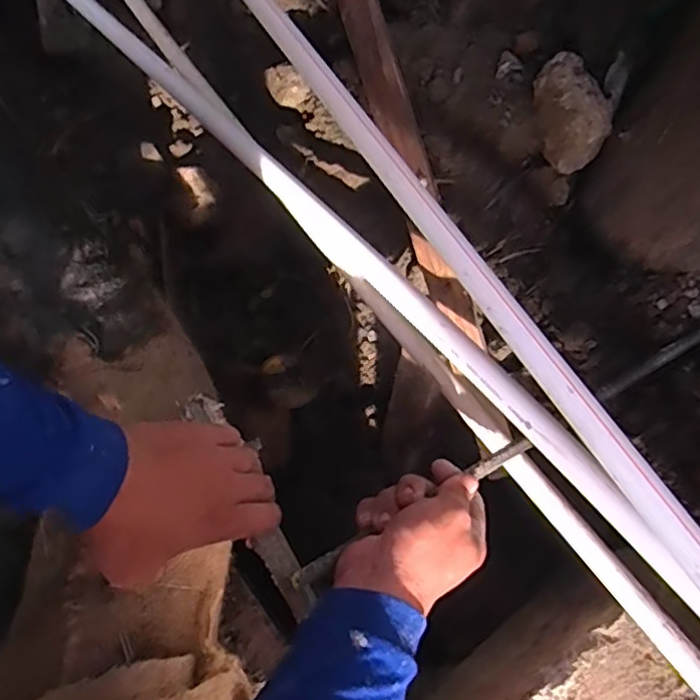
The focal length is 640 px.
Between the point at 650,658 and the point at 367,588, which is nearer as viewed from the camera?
the point at 367,588

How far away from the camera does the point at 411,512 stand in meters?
0.440

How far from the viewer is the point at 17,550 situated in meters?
0.654

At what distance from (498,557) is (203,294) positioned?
500mm

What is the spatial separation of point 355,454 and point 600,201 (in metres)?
0.402

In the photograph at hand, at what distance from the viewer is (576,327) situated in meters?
0.646

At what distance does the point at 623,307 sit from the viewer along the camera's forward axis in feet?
2.088

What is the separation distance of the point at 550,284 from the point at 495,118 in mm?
191

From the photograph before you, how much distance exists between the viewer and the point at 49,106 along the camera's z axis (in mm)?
929

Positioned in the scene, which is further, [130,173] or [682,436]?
[130,173]

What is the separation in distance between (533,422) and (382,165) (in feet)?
0.828

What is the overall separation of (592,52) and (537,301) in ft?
0.927

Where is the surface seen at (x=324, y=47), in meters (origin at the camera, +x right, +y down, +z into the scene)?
(-0.033, -0.388, 0.823)

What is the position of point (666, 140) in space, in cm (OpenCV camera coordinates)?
(26.2, -17.3, 53.2)

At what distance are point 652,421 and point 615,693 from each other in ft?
0.742

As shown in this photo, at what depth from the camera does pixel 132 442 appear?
39.3 cm

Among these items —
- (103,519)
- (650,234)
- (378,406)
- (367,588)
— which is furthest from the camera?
(378,406)

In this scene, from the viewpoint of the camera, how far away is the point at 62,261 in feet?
2.101

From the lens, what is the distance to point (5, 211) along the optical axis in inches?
25.61

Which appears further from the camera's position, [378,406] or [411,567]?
[378,406]

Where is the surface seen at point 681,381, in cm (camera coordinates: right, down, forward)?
(28.9, 2.8, 55.9)

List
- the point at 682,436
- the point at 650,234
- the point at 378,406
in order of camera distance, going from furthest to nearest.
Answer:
the point at 378,406, the point at 650,234, the point at 682,436

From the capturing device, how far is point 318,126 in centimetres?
73.9
